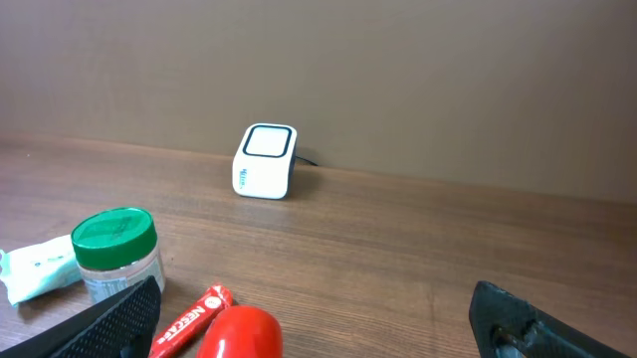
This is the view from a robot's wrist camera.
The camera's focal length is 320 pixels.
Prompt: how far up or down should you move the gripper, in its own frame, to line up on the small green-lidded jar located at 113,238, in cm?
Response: 9.0 cm down

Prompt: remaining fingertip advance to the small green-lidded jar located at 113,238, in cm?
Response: 15.6 cm

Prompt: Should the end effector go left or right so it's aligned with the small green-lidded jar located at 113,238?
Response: left

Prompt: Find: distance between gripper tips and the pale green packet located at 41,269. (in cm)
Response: 35.0 cm

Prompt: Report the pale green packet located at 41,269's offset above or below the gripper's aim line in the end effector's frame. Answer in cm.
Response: 14.1 cm down

